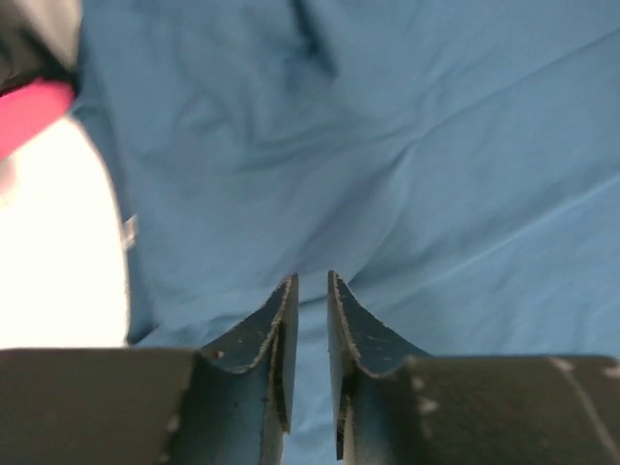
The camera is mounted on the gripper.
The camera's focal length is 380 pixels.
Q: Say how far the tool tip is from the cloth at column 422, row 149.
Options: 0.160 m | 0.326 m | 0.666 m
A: 0.160 m
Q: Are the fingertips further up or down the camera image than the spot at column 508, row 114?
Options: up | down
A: down
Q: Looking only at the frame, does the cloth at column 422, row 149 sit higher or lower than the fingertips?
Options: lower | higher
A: higher
